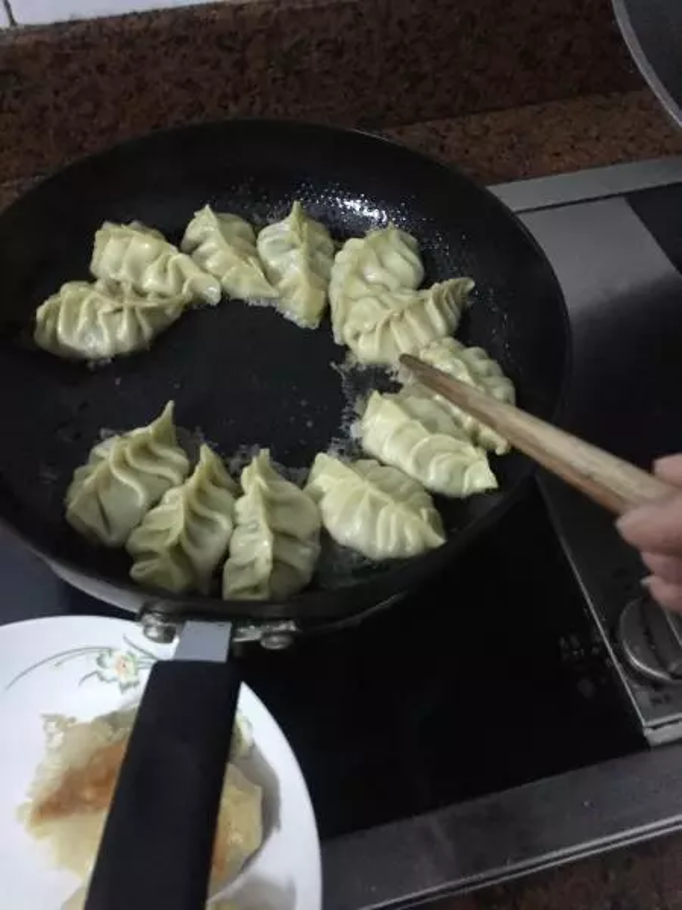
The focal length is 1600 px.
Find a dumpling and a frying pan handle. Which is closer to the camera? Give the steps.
Dumpling: pixel (102, 319), depth ≈ 86.7 cm
Frying pan handle: pixel (167, 790), depth ≈ 64.9 cm
Compare the depths: 64.9 < 86.7
Answer: frying pan handle
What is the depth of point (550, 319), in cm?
85.3
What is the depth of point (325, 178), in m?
0.946
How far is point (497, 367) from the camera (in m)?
0.864
